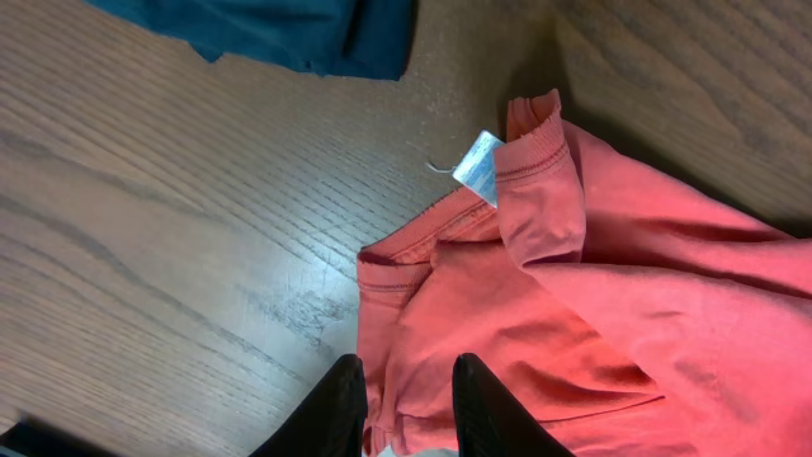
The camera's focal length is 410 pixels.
how far till the fingertips are even with the small white tag
(A) 9.1 centimetres (B) 15.7 centimetres (C) 5.3 centimetres

(B)

how far till the fingertips are even with the red fabric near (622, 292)
(A) 11.5 centimetres (B) 8.0 centimetres

(A)

Does the small white tag lie left or right of the jaws?
(A) right (B) left

(A)

